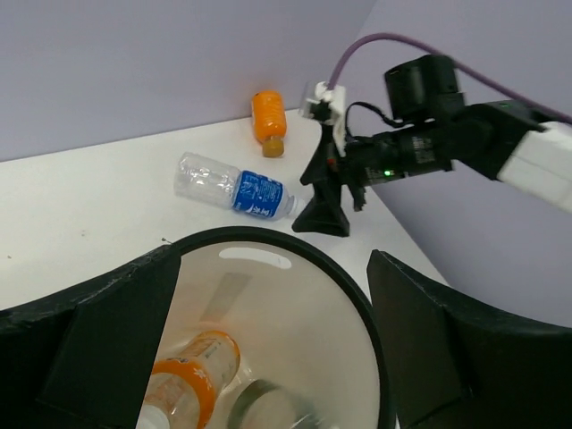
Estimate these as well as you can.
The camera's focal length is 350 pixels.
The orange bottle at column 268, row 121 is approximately 62 millimeters in width.
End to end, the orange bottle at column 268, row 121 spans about 128 millimeters.
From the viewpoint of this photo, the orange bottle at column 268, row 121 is 643 millimeters away.
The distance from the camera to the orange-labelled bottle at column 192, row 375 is 267 millimeters.
